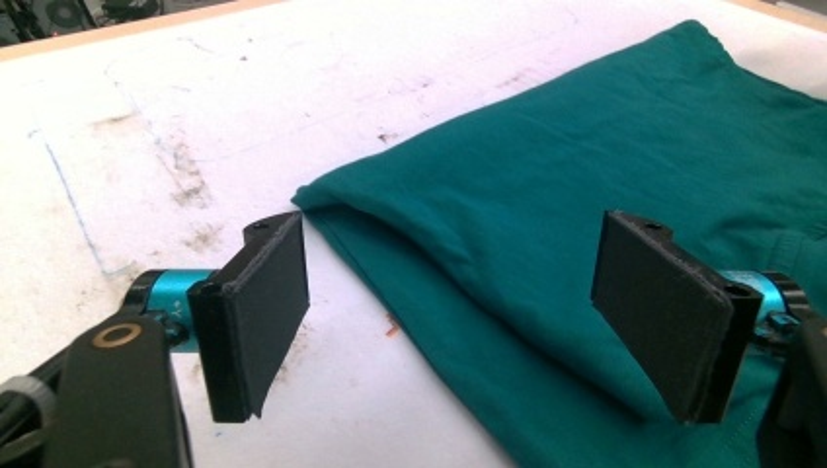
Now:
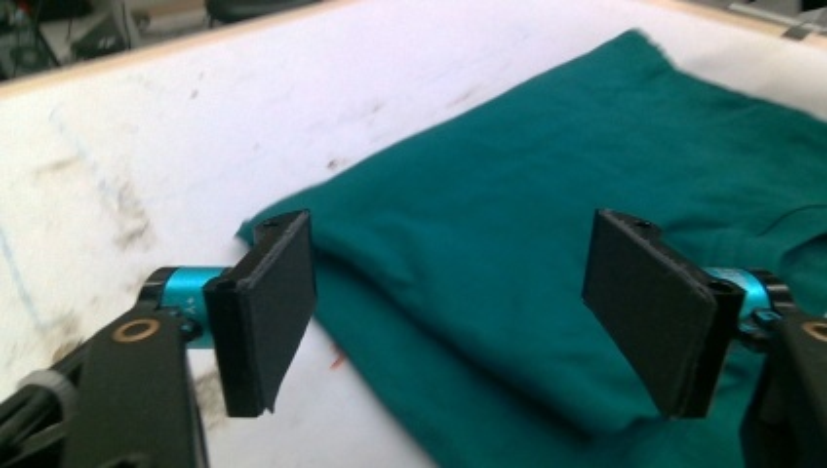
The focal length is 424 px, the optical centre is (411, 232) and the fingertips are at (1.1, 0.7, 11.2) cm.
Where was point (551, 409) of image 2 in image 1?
[605, 390]
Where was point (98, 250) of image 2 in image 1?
[157, 205]
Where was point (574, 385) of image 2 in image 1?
[630, 369]
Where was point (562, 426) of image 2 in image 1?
[616, 407]
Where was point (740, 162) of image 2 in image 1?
[797, 164]
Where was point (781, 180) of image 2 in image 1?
out of view
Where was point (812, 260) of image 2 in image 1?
out of view
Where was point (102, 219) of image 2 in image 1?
[159, 175]
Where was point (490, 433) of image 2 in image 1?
[543, 410]
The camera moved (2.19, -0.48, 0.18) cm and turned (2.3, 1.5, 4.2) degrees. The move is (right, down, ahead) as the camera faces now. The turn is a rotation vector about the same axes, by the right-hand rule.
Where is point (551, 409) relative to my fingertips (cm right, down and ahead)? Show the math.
In image 1: (605, 390)
Lens distortion: small
Without the rotation = (605, 390) rotated by (-2.3, -1.5, -4.2) degrees = (606, 393)
Parallax in x = 606 − 551 = 55 px
Pixels from centre = 606 − 411 = 195 px
Depth = (focal length × move right − pixels from centre × move ahead) / parallax = (424 × 2.19 − 195 × 0.18) / 55 = (928.56 − 35.1) / 55 = 893.46 / 55 = 16.2 cm
Right of the camera = (x − centre x) × depth / focal length = (551 − 411) × 16.2 / 424 = 5.3 cm
Down from the camera = (y − centre y) × depth / focal length = (409 − 232) × 16.2 / 424 = 6.8 cm
From the fingertips = (right, down, depth) − fingertips = (5.3, 6.8, 16.2) − (1.1, 0.7, 11.2) = (4.2, 6.1, 5.0) cm
Between the fingers? no
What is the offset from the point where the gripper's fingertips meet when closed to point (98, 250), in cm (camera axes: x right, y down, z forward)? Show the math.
In image 1: (157, 205)
Lens distortion: small
Without the rotation = (157, 205) rotated by (-2.3, -1.5, -4.2) degrees = (141, 241)
Parallax in x = 141 − 98 = 43 px
Pixels from centre = 141 − 411 = -270 px
Depth = (focal length × move right − pixels from centre × move ahead) / parallax = (424 × 2.19 − (-270) × 0.18) / 43 = (928.56 − (-48.6)) / 43 = 977.16 / 43 = 22.7 cm
Right of the camera ≈ -17.0 cm
Down from the camera ≈ 1.0 cm
From the fingertips = (right, down, depth) − fingertips = (-17.0, 1.0, 22.7) − (1.1, 0.7, 11.2) = (-18.1, 0.3, 11.5) cm
Between the fingers? no
